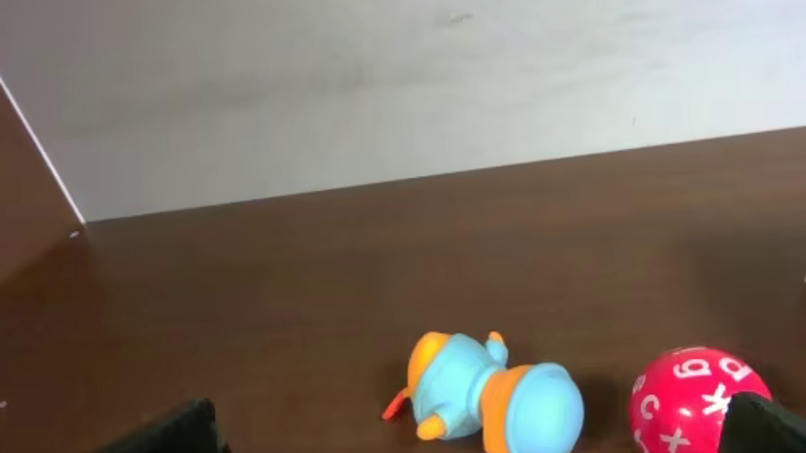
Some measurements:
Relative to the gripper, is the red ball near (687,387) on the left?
nope

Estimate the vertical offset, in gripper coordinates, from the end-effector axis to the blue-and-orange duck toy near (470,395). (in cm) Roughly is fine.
down 13 cm

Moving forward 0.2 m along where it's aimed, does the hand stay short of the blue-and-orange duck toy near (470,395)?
nope

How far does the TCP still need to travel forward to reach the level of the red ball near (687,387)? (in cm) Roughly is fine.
11 cm

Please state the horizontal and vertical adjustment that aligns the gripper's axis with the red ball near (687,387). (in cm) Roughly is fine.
right 9 cm, down 9 cm

